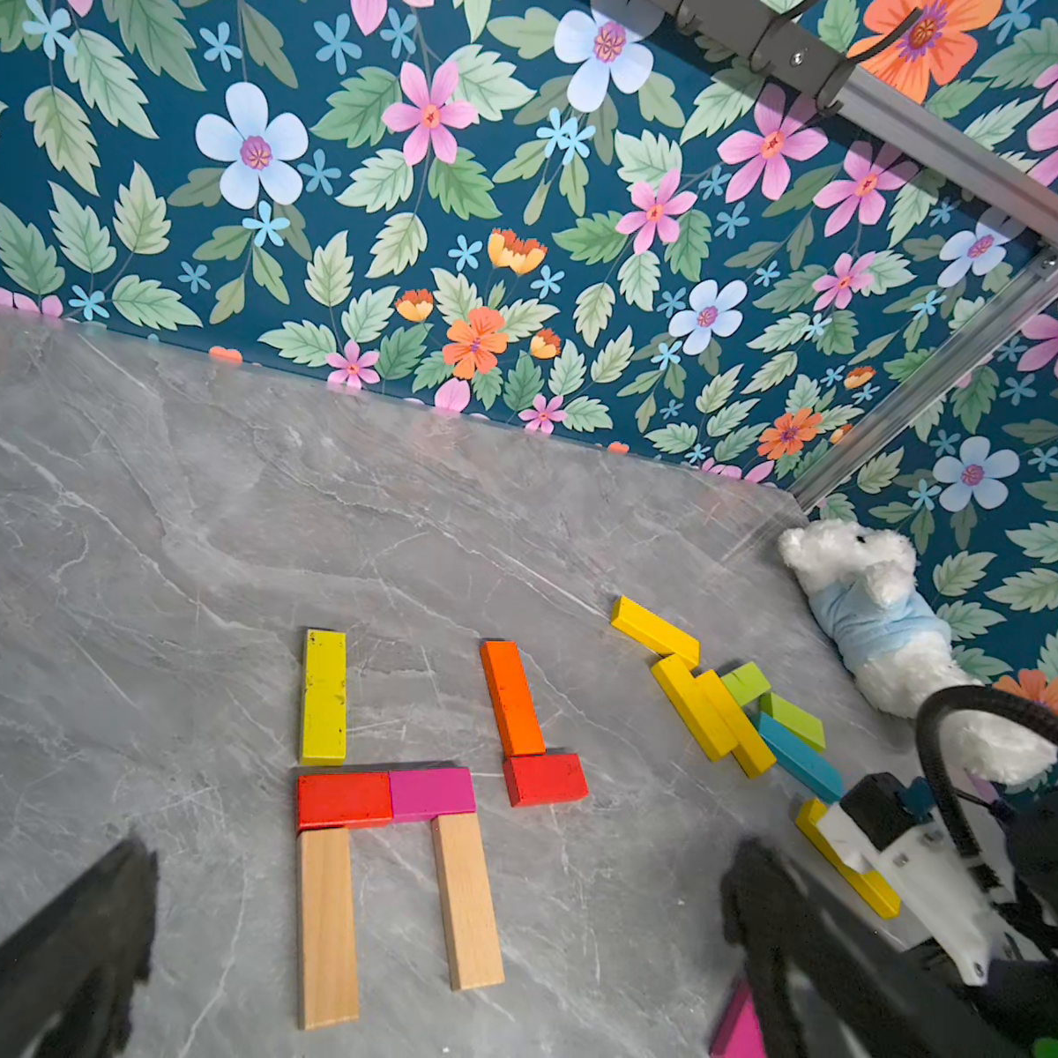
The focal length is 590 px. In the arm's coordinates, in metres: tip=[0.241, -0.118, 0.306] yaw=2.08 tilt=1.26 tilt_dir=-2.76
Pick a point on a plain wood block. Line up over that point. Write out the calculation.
Plain wood block: at (458, 839)
Going straight down, the gripper lands at: (231, 1051)
Gap right in the picture ≈ 0.117 m
Gap up in the picture ≈ 0.103 m
Picture right, in the arm's axes = (cos(yaw), sin(yaw)) = (cos(2.08), sin(2.08)) = (-0.487, 0.873)
Picture up, in the arm's axes = (-sin(yaw), cos(yaw)) = (-0.873, -0.487)
Move = gap right · picture right + gap up · picture up = 0.117 · (-0.487, 0.873) + 0.103 · (-0.873, -0.487) = (-0.147, 0.052) m
New position = tip + move = (0.241, -0.118) + (-0.147, 0.052) = (0.094, -0.066) m
Distance to move = √((-0.147)² + 0.052²) = 0.156 m
Lined up before the move (within 0.02 m)? 0.156 ≥ 0.02, so no
